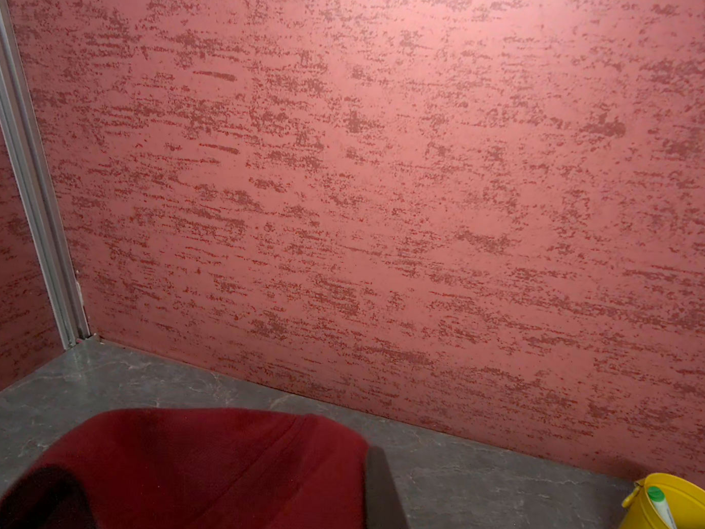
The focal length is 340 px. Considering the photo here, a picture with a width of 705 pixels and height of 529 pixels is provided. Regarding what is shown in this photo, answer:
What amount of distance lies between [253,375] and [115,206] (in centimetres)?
36.4

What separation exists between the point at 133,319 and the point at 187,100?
0.424 m

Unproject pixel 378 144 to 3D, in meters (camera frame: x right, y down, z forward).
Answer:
(0.034, -0.141, 0.437)

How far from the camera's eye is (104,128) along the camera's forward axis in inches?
21.71

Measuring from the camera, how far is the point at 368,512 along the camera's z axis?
71 millimetres

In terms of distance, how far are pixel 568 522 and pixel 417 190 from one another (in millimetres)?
466

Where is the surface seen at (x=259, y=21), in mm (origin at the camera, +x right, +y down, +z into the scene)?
(-112, -275, 427)

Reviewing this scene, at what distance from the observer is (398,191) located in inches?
17.75

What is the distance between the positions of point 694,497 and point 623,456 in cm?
11.5

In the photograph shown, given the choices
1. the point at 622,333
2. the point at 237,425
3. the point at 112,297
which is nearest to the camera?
the point at 237,425

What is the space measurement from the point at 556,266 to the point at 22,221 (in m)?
0.858

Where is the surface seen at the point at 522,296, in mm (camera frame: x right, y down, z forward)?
(229, 40, 453)

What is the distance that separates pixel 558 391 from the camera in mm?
486

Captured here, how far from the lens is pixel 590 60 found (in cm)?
35.2

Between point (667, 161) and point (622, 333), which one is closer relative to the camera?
point (667, 161)

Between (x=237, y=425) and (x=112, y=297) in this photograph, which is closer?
(x=237, y=425)

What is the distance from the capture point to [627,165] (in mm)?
373

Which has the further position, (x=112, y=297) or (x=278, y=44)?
(x=112, y=297)

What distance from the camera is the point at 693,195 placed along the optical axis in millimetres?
368

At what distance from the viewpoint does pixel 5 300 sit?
61.3 cm

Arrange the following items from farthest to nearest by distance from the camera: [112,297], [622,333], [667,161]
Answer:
[112,297], [622,333], [667,161]

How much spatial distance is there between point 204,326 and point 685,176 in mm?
721

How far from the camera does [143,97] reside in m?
0.512
